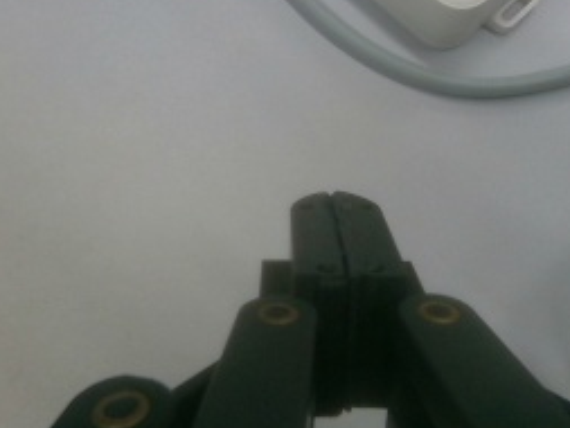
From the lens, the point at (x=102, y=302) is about 0.181 m away.
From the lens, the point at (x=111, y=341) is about 0.178 m away.
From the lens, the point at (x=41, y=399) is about 0.176 m away.
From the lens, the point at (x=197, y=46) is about 0.199 m away.
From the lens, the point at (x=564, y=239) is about 0.176 m away.
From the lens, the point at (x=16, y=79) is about 0.201 m away.
